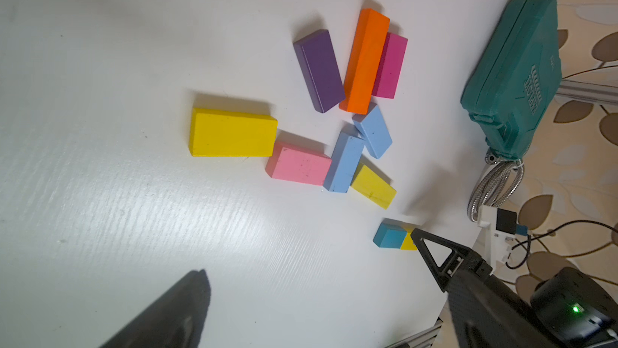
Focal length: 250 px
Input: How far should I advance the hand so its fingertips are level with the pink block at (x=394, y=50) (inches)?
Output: 8.0 inches.
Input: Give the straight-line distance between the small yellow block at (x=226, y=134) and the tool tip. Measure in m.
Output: 0.126 meters.
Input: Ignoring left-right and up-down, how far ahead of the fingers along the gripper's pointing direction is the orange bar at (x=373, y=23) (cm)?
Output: 18.8 centimeters.
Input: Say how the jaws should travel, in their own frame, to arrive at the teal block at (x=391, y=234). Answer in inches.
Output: Right by 3.6 inches, down by 7.5 inches and forward by 8.2 inches.
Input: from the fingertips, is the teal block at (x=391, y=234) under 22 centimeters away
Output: No.
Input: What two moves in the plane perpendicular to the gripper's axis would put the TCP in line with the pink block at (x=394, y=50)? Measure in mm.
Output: Right by 65 millimeters and up by 51 millimeters.
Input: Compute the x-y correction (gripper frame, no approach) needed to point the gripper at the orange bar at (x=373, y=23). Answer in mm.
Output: Right by 41 millimeters and up by 75 millimeters.
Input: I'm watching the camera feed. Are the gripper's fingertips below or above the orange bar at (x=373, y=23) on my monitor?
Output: Below.
